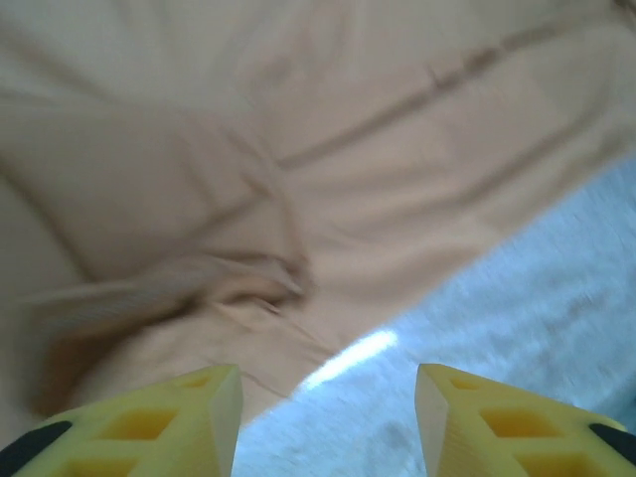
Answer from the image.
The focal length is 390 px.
Where along the depth axis is pixel 74,238, counting from the camera, in inches? A rough figure will do. Leave out the unit. 6
How far from the camera would you say pixel 372,137 is, in inches? A rough figure will do. Leave out the unit. 8
Give me the depth of pixel 32,123. In inches, please. A rough figure will do. Leave out the unit. 6
